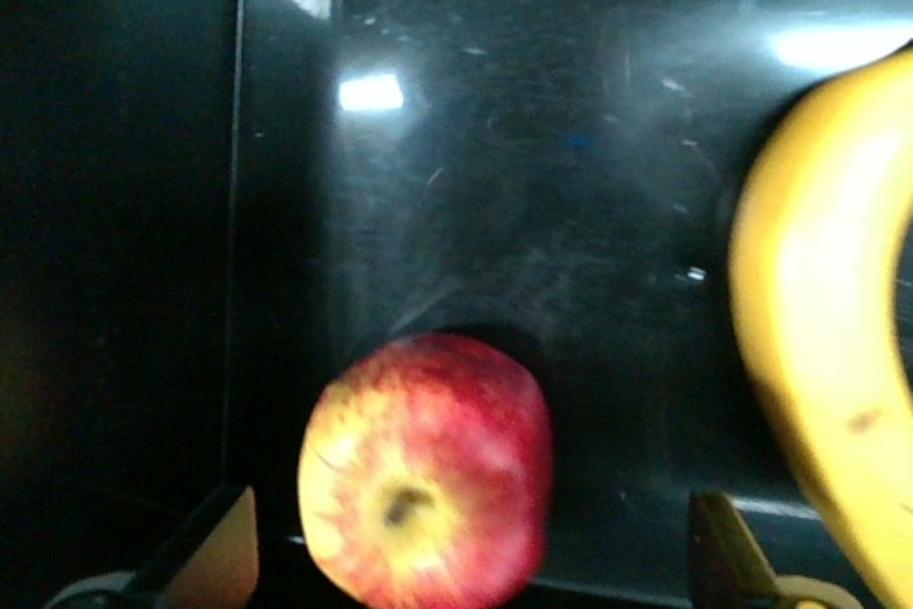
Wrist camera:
[request] If a laser pointer held at the apple put its dot on the banana, in which direction across the image was it shining, right or left?
[reply] right
[request] If the banana and the apple swapped places, which way would the banana have to move across the image, right or left?
[reply] left
[request] If the photo were rotated 90 degrees clockwise, which would be further right: the apple or the banana?
[reply] the banana
[request] Trimming the image from the top edge downward, which of the apple or the banana stays visible longer?
[reply] the apple
